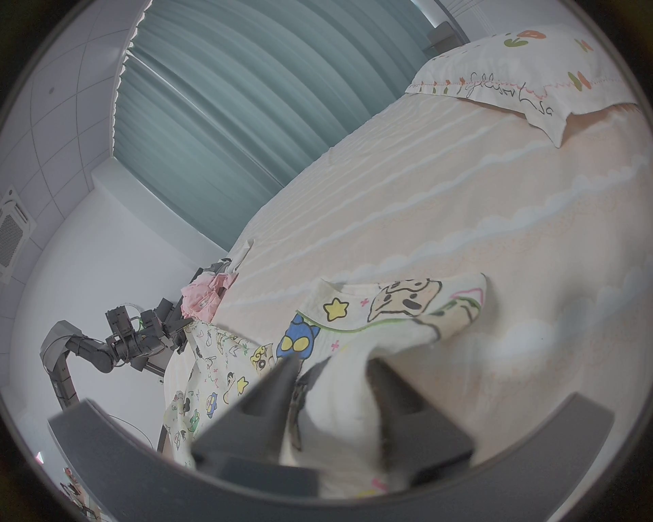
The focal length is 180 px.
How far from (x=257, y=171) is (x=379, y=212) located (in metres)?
1.601

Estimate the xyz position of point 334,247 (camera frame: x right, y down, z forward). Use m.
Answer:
(0.011, -0.017, 0.225)

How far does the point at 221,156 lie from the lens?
1348 millimetres

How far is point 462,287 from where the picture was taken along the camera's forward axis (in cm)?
9.1

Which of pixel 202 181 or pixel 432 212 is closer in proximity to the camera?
pixel 432 212

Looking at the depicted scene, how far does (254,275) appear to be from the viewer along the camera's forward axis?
40.3cm

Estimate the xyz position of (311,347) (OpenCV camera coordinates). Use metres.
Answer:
(-0.012, 0.072, 0.138)

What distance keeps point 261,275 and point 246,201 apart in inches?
65.75

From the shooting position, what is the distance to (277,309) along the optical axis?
0.236 meters

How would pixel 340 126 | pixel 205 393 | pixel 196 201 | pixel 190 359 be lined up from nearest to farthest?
pixel 205 393, pixel 190 359, pixel 340 126, pixel 196 201

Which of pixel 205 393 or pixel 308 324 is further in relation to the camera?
pixel 205 393

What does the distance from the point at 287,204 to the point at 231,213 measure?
158.9cm

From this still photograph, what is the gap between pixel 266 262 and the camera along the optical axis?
0.401 meters

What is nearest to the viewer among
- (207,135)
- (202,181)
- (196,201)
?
(207,135)

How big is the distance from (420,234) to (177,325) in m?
0.518

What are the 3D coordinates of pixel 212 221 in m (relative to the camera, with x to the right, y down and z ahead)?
(-1.504, -0.535, 2.053)

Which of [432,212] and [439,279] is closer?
[439,279]

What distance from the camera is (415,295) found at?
11.3 cm

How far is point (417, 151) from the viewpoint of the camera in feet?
0.736

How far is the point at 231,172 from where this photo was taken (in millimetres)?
1474

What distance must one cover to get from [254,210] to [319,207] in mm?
1696

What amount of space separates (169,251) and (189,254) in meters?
0.288

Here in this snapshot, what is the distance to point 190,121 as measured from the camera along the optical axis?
1.061 m
